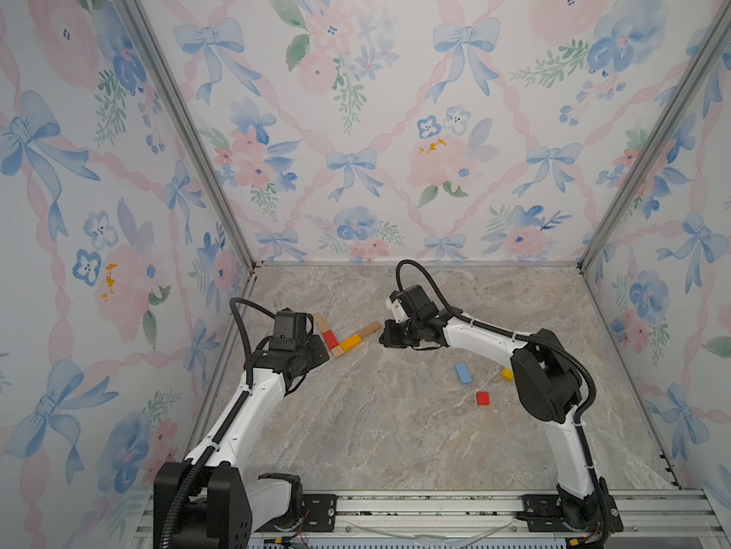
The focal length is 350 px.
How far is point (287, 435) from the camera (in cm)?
86.5
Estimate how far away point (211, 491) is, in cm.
39.8
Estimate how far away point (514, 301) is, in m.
1.14
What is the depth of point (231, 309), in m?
0.62
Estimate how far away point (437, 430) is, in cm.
87.5
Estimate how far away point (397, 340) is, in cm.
86.9
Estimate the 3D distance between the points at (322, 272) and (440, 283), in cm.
40.8
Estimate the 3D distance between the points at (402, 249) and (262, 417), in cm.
81.9
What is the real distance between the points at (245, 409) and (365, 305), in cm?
64.5
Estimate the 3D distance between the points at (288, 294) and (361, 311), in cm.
25.5
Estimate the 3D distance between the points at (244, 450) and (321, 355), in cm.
31.8
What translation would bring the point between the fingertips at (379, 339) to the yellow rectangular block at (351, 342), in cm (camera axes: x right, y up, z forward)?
-8.5, -1.4, 6.7
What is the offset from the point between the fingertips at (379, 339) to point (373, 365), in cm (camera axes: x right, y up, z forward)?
-1.7, -7.5, 2.8
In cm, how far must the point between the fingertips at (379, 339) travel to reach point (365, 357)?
8.2
